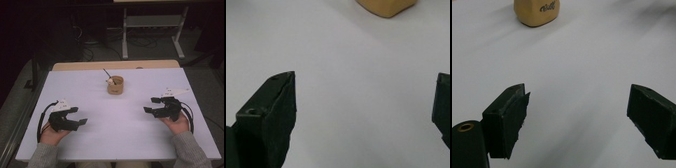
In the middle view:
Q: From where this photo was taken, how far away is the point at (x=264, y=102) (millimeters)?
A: 75 mm
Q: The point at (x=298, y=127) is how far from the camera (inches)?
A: 7.7 in
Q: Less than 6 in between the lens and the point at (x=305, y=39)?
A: no
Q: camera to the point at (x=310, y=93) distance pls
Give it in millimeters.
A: 215 mm
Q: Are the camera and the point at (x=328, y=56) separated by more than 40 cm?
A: no
